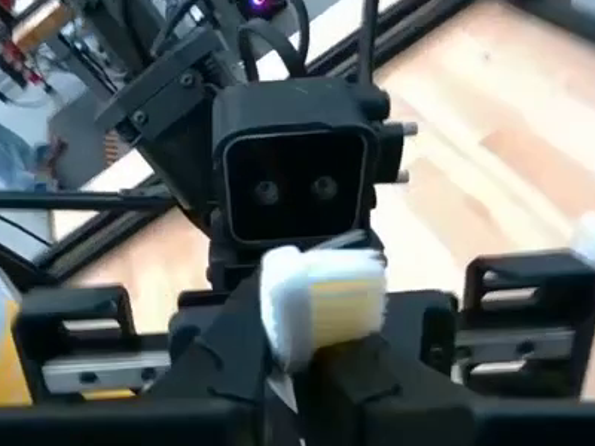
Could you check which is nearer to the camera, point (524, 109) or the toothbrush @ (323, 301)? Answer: Of point (524, 109) and the toothbrush @ (323, 301), the one in front from the camera's view is the toothbrush @ (323, 301).
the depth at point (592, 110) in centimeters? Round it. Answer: Point (592, 110) lies at roughly 49 cm from the camera.
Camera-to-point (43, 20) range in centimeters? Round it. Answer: The camera depth at point (43, 20) is 151 cm.
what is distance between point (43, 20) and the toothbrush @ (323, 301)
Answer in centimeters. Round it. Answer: The straight-line distance between point (43, 20) and the toothbrush @ (323, 301) is 181 cm.
